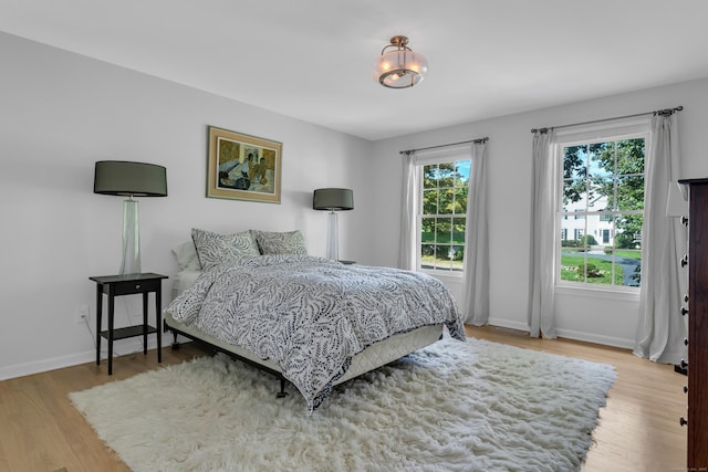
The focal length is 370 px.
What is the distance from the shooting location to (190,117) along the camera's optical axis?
12.0ft

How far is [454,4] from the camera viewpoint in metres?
2.27

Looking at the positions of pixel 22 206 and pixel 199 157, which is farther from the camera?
pixel 199 157

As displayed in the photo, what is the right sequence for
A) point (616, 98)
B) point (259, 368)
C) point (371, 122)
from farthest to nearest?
point (371, 122) → point (616, 98) → point (259, 368)

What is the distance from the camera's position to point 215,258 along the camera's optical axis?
336cm

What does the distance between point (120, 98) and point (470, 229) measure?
12.7ft

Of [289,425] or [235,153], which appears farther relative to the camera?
[235,153]

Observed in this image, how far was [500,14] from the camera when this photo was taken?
237cm

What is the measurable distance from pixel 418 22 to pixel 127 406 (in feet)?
9.95

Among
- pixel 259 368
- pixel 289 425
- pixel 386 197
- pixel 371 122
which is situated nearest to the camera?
pixel 289 425

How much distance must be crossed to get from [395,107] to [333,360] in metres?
3.02

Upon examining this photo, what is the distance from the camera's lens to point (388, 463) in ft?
5.61

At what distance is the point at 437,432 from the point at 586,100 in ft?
12.0

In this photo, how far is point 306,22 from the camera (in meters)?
2.48

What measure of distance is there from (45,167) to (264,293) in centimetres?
201

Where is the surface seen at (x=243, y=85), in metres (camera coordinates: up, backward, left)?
(1.45, -3.56, 1.06)

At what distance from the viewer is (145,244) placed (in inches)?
132

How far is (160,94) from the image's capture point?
11.3 ft

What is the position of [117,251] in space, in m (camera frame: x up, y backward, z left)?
(-0.13, -3.21, 2.05)

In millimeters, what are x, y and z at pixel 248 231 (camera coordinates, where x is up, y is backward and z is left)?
(47, -3926, 1119)

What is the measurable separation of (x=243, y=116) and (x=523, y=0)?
9.52 feet

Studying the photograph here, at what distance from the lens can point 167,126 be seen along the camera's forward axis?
138 inches

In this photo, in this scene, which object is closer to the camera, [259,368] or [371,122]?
[259,368]
